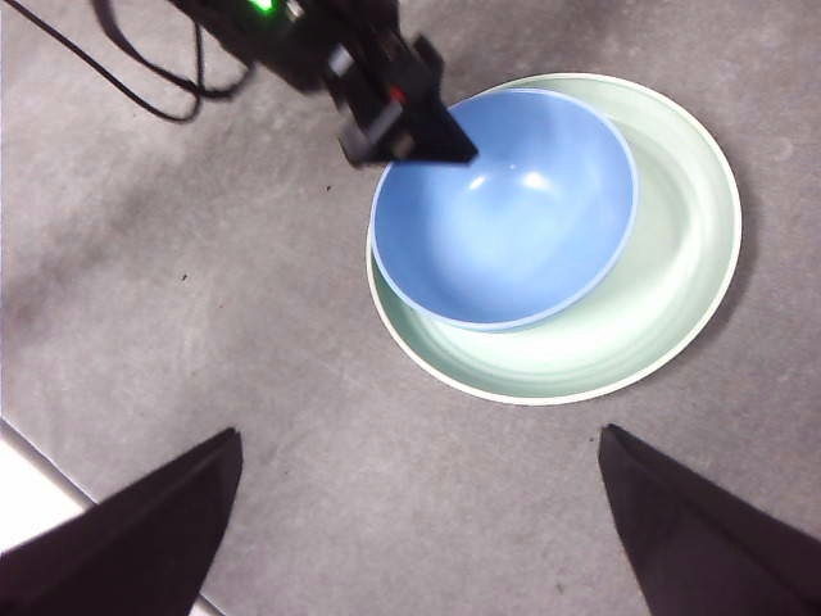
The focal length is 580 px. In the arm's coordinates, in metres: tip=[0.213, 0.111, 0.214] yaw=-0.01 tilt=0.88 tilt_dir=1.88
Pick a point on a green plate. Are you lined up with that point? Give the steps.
Green plate: pixel (662, 291)
Going straight down, the gripper lands at: (554, 526)
Gap right in the picture: about 0.068 m
Gap up in the picture: about 0.114 m
Picture right, in the arm's axes = (cos(yaw), sin(yaw)) = (cos(-0.01), sin(-0.01)) = (1.000, -0.010)
Picture up, in the arm's axes = (-sin(yaw), cos(yaw)) = (0.010, 1.000)
Move = gap right * picture right + gap up * picture up = 0.068 * (1.000, -0.010) + 0.114 * (0.010, 1.000) = (0.069, 0.113) m
Target = tip + move = (0.213, 0.111) + (0.069, 0.113) = (0.282, 0.224) m
Length of the move = sqrt(0.069^2 + 0.113^2) = 0.132 m
Lined up (within 0.02 m)? 0.132 >= 0.02, so no
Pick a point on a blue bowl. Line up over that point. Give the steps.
Blue bowl: pixel (491, 243)
Going straight down, the gripper lands at: (554, 526)
Gap right in the picture: about -0.021 m
Gap up in the picture: about 0.160 m
Picture right, in the arm's axes = (cos(yaw), sin(yaw)) = (cos(-0.01), sin(-0.01)) = (1.000, -0.010)
Picture up, in the arm's axes = (-sin(yaw), cos(yaw)) = (0.010, 1.000)
Move = gap right * picture right + gap up * picture up = -0.021 * (1.000, -0.010) + 0.160 * (0.010, 1.000) = (-0.019, 0.160) m
Target = tip + move = (0.213, 0.111) + (-0.019, 0.160) = (0.194, 0.271) m
Length of the move = sqrt((-0.019)^2 + 0.160^2) = 0.161 m
Lined up before moving (within 0.02 m)? 0.161 >= 0.02, so no
